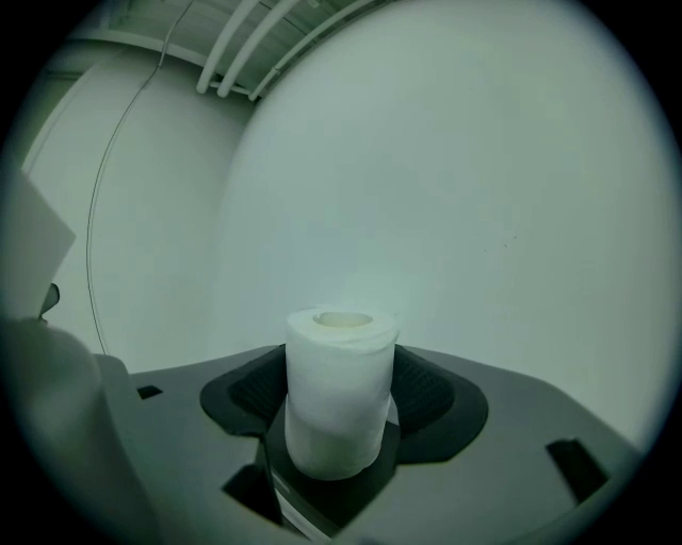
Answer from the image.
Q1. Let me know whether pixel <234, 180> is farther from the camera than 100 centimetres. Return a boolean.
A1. false

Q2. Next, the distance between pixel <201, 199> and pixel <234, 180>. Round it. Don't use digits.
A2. thirty-seven centimetres

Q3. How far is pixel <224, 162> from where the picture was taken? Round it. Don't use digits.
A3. eighty-three centimetres

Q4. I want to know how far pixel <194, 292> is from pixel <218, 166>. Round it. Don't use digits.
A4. eighty-three centimetres

